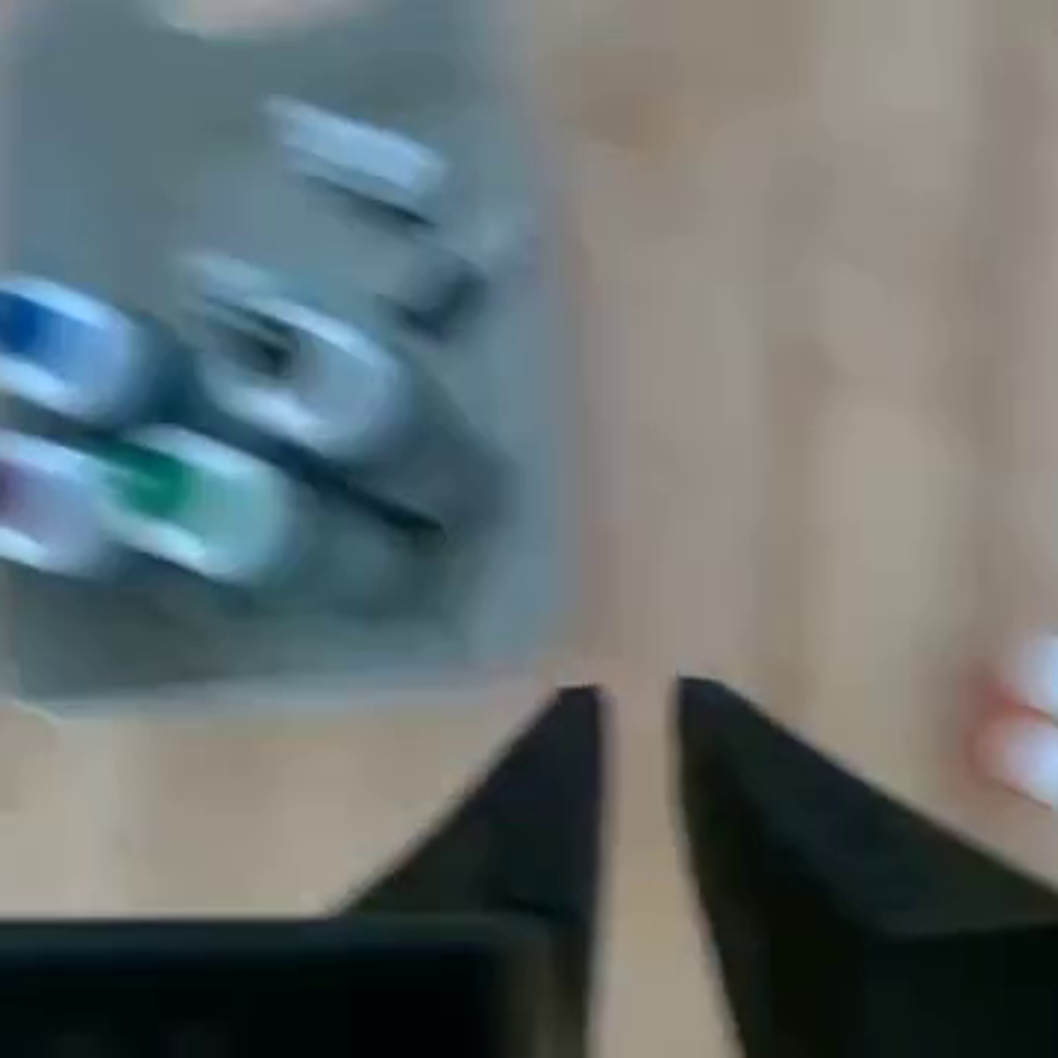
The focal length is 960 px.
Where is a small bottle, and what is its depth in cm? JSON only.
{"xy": [60, 351], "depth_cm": 20.3}
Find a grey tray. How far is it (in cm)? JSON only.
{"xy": [133, 177], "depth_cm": 29.7}
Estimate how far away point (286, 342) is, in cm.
19.8
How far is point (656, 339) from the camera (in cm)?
28.7
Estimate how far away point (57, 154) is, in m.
0.267
